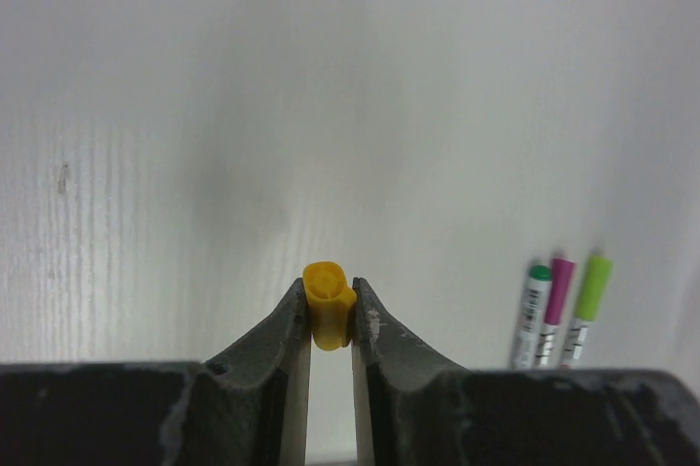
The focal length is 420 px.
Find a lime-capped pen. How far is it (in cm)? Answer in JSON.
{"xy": [598, 272], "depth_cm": 26.0}
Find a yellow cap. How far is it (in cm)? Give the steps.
Position in the image: (329, 293)
Edges: (309, 309), (354, 301)
Apparent size = sqrt((354 - 309)^2 + (309 - 301)^2) = 46 px
Actual size ≈ 1.2 cm
Distance from the camera = focal length * actual size / apparent size = 420 * 1.2 / 46 = 11.0 cm
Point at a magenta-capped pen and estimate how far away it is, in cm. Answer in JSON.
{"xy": [561, 266], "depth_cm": 24.8}
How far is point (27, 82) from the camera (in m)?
0.146
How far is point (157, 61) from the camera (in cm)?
15.8
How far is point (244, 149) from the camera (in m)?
0.177
